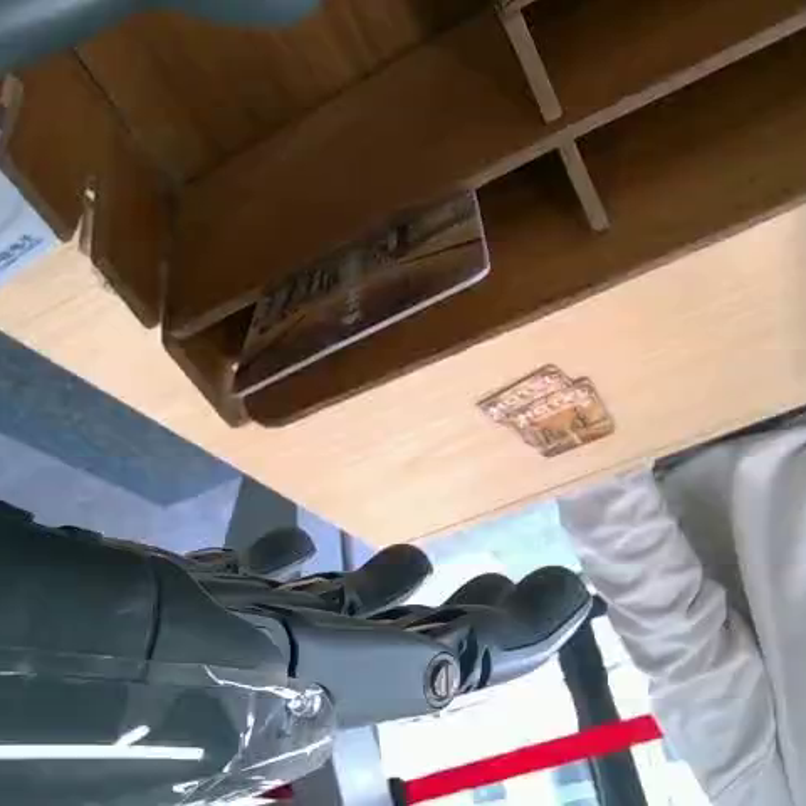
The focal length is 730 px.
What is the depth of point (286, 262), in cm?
16.9
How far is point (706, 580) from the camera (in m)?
0.822
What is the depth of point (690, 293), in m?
0.405
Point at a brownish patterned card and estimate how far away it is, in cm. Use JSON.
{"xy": [363, 286], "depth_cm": 14.5}
